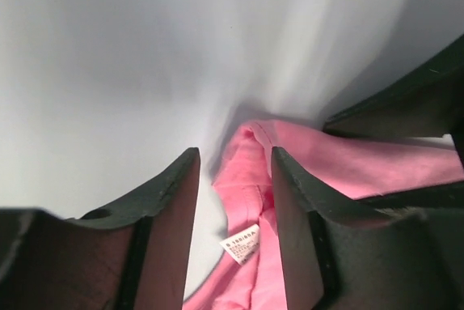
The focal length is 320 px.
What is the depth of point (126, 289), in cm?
6.4
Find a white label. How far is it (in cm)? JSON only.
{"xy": [242, 244], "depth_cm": 22.4}
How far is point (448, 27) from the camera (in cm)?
18.2
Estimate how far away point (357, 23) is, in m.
0.172
